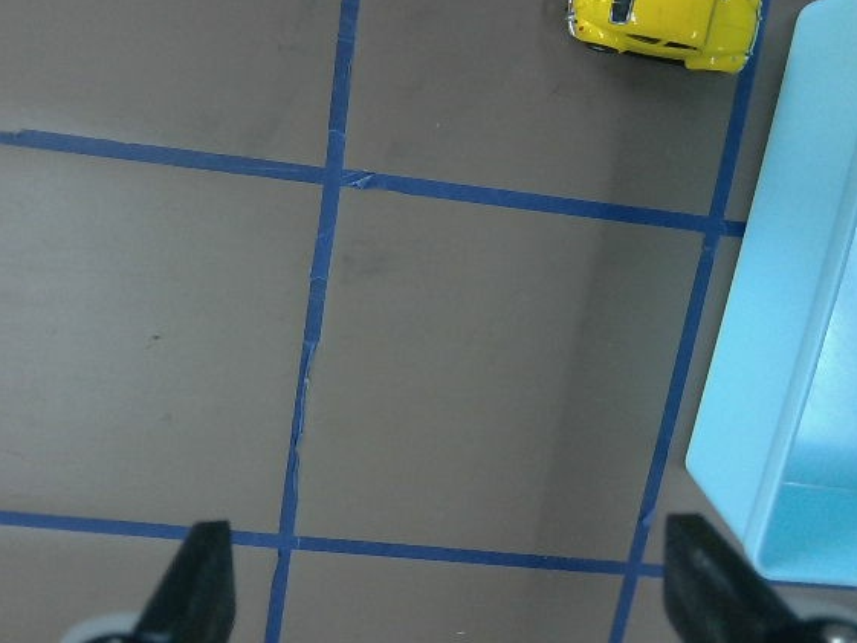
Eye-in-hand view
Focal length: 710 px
1. Along the gripper's forward direction, how far do the fingertips have left to the teal bin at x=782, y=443, in centimeters? Tell me briefly.
20.4 centimeters along the approach axis.
2. From what the wrist cam shows, up or down to be dead-on the yellow beetle car? Tell me briefly.
I'd say up.
3. Does the TCP fall short of the yellow beetle car after 10 centimeters along its heading?
yes
4. Estimate how far the teal bin sits to the left or right of the gripper tips. (in centimeters) Tell me briefly.
Looks like 19.1 centimeters right.
